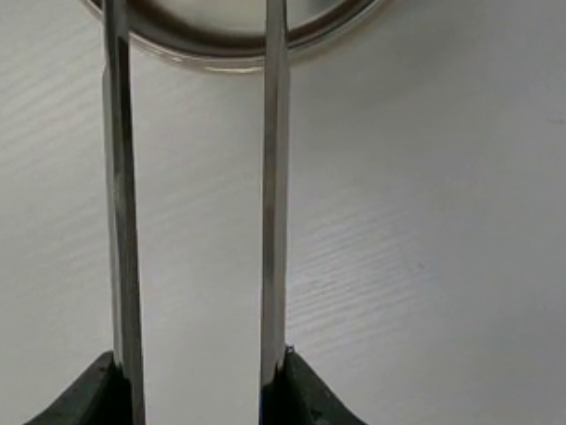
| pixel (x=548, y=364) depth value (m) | 0.274 |
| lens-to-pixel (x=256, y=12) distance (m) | 0.242 |
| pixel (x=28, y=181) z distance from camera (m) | 0.260 |
